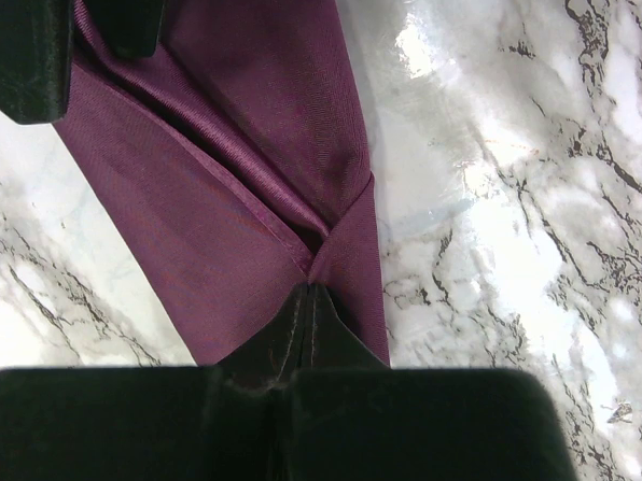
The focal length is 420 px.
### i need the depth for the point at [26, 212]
17.0 cm.

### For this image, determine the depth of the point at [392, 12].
12.8 cm.

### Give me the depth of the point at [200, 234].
15.4 cm.

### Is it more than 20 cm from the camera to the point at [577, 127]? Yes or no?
No.

